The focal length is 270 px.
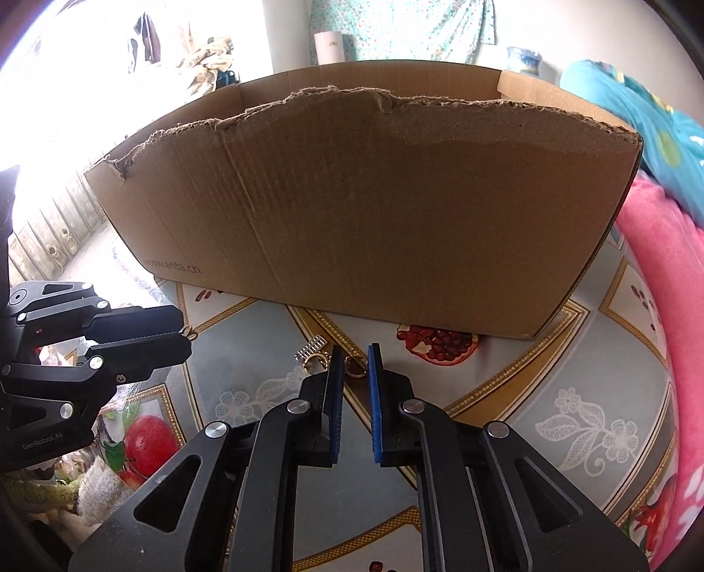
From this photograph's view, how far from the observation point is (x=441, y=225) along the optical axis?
0.279ft

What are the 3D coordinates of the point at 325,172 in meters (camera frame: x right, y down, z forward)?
(-0.011, -0.037, 0.080)

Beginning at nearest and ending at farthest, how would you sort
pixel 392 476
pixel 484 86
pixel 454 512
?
pixel 454 512, pixel 392 476, pixel 484 86

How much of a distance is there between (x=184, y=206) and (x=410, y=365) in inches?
5.36

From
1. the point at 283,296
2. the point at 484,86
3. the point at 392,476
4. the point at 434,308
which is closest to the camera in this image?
the point at 392,476

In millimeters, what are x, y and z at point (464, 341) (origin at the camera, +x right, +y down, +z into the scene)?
(54, 27, 132)

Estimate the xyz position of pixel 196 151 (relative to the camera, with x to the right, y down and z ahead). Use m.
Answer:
(-0.062, -0.052, 0.079)

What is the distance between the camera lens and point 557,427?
8.8 centimetres

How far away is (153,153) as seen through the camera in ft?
0.267

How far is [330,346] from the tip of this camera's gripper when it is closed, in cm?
2.0

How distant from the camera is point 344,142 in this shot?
7.0 centimetres

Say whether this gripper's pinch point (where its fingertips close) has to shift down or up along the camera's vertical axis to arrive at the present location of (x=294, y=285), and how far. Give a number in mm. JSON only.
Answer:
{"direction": "up", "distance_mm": 38}

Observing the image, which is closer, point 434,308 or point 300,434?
point 300,434

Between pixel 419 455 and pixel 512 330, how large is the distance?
0.275ft

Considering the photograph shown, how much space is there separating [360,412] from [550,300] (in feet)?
0.324

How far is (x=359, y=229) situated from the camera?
0.096 m

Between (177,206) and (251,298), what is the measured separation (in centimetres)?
7.6

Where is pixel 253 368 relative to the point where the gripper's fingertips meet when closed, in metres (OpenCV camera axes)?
(-0.058, 0.006, 0.003)

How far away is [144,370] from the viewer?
3.43 inches

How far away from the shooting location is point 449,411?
0.110 m

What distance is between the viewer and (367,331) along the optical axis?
0.142 metres

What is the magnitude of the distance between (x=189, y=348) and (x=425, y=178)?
122 mm

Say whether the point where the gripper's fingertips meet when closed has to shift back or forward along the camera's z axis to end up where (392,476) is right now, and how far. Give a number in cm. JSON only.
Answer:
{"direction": "back", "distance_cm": 3.5}

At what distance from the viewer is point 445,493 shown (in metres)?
0.047

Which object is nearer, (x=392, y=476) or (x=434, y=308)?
(x=392, y=476)

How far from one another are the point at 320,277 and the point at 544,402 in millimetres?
125

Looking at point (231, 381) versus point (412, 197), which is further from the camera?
point (231, 381)
